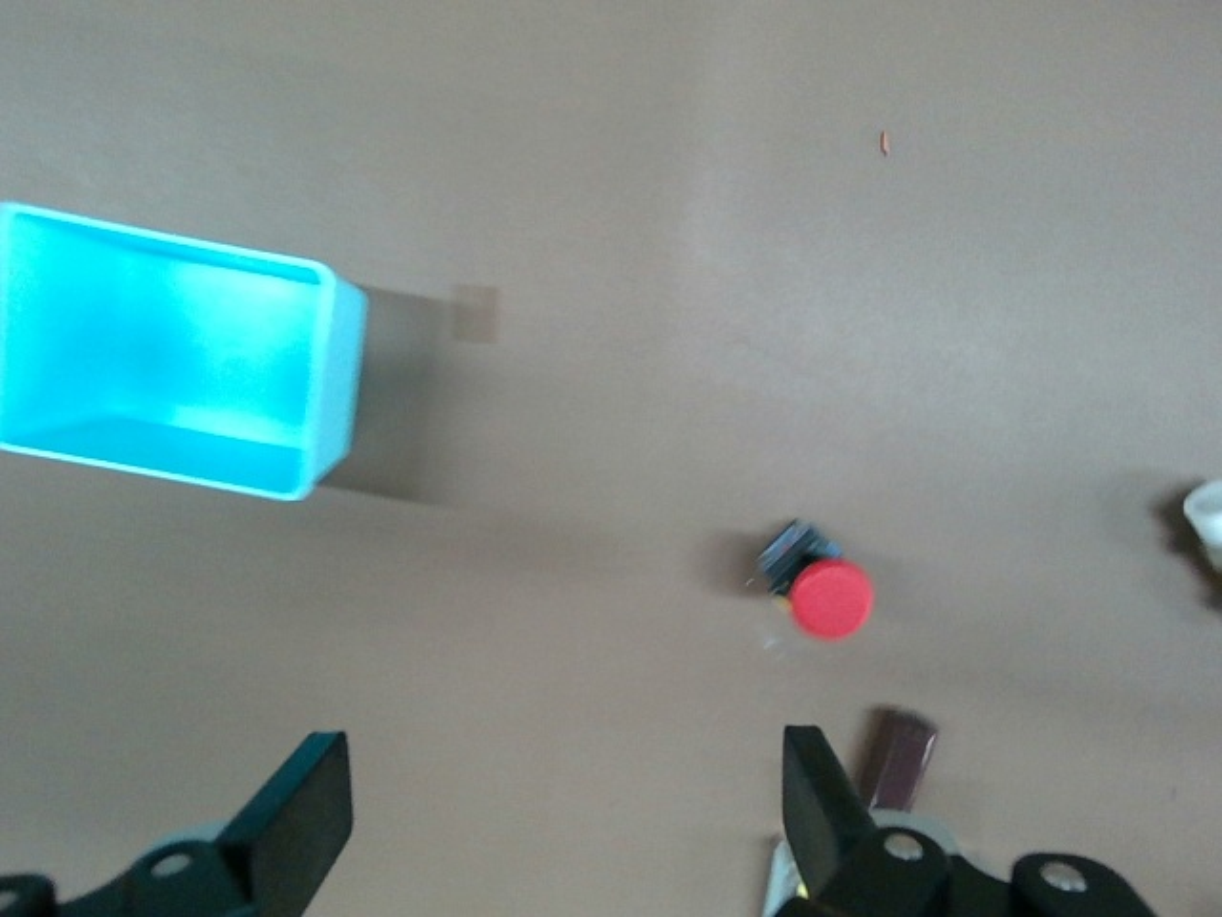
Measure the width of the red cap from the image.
The width across the red cap works out to 0.040 meters.
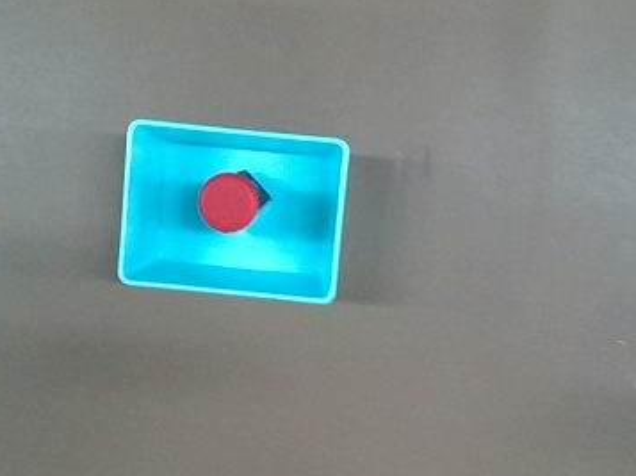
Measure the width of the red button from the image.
The width across the red button works out to 0.041 meters.
